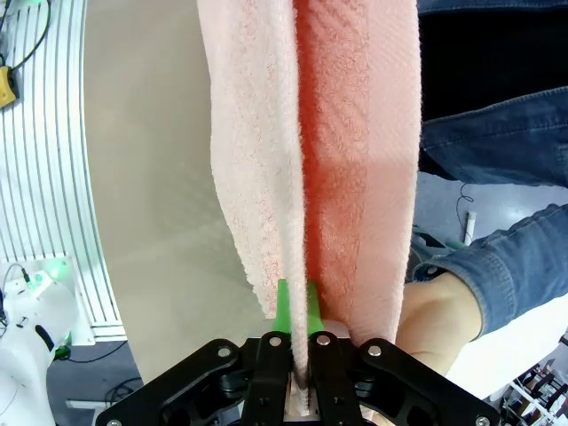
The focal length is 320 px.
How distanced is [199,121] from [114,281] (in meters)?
0.325

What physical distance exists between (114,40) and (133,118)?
0.143 metres

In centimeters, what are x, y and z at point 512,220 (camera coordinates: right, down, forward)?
(175.5, 1.1, 204.6)

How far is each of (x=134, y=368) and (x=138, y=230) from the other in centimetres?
153.5

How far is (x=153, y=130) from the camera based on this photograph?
1.564ft

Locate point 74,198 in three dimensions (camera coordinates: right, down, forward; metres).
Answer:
(-0.456, -0.045, 0.590)

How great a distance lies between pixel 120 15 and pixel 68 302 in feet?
1.995

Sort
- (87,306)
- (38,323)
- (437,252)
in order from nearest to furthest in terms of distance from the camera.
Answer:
1. (38,323)
2. (87,306)
3. (437,252)

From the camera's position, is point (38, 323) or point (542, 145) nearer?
point (542, 145)

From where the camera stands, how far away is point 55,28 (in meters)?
0.477

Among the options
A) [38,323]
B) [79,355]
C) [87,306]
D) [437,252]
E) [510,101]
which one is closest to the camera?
[510,101]

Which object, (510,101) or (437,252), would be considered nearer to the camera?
(510,101)

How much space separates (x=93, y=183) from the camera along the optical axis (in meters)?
0.471

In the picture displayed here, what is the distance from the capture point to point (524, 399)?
249.6cm

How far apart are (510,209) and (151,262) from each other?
2.440 m

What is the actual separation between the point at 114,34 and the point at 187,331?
0.560 m

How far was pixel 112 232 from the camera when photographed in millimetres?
500

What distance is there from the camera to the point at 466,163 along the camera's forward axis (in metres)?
0.477

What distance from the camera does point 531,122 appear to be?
1.085 feet

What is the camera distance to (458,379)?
0.909m

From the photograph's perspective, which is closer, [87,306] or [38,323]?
[38,323]

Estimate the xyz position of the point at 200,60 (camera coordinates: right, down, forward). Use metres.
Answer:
(-0.138, -0.257, 0.465)

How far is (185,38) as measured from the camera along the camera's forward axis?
0.448 m
